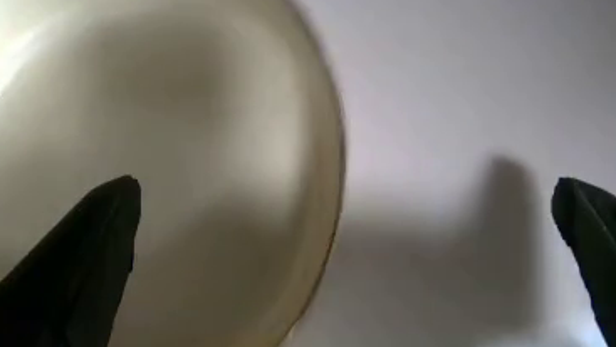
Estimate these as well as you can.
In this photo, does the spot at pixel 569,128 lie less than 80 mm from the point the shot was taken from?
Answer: No.
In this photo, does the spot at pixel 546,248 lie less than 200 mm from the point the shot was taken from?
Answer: Yes.
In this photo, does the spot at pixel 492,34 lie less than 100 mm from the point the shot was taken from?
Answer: No.
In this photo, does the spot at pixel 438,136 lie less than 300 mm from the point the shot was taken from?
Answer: Yes.
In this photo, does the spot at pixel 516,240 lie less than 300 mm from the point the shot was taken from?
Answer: Yes.
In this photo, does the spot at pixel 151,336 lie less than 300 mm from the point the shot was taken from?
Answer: Yes.
